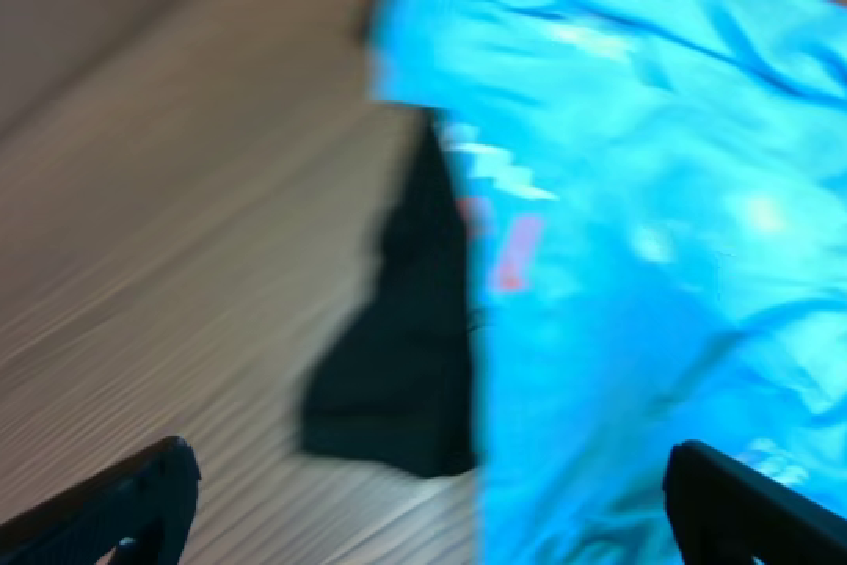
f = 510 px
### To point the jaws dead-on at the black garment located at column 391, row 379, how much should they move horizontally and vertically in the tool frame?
2.2 centimetres left, 9.5 centimetres down

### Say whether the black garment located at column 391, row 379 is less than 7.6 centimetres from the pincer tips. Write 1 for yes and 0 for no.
0

